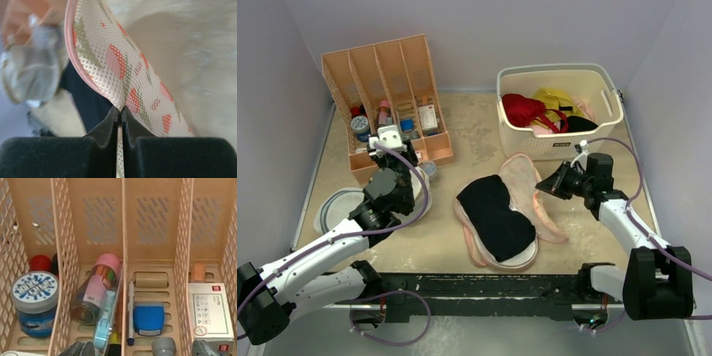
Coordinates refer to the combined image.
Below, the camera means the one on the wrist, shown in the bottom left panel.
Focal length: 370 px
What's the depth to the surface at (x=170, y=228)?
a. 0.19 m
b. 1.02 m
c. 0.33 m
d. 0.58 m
d

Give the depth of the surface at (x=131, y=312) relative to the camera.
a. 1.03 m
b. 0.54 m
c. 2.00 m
b

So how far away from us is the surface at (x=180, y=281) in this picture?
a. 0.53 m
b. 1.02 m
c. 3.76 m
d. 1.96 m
a

